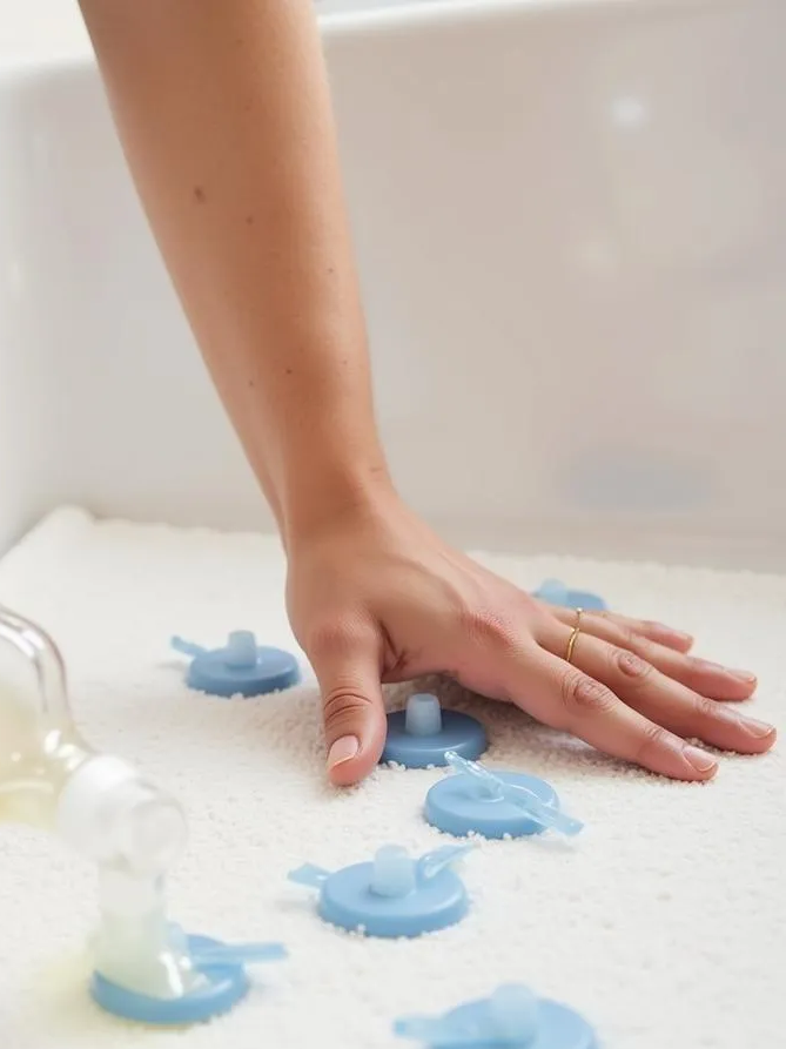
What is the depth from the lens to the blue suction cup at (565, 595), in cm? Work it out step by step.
Edges: (537, 586), (605, 610)
Actual span parallel to the image plane ~ 4.4 cm
Span in pixels = sqrt((605 - 537)**2 + (610 - 586)**2) = 72 px
Focal length ~ 1840 px
Distance = focal length * actual span / span in pixels = 1840 * 4.4 / 72 = 112.4 cm
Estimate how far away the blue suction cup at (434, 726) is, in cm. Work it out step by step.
Edges: (385, 735), (487, 735)
Actual span parallel to the image plane ~ 5.2 cm
Span in pixels = 487 - 385 = 102 px
Distance = focal length * actual span / span in pixels = 1840 * 5.2 / 102 = 93.8 cm
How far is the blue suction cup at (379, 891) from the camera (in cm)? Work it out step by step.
Edges: (291, 880), (460, 877)
Actual span parallel to the image plane ~ 7.1 cm
Span in pixels = sqrt((460 - 291)**2 + (880 - 877)**2) = 169 px
Distance = focal length * actual span / span in pixels = 1840 * 7.1 / 169 = 77.3 cm
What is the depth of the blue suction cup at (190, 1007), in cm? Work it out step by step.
Edges: (109, 1014), (281, 944)
Actual span parallel to the image plane ~ 7.1 cm
Span in pixels = sqrt((281 - 109)**2 + (1014 - 944)**2) = 186 px
Distance = focal length * actual span / span in pixels = 1840 * 7.1 / 186 = 70.2 cm
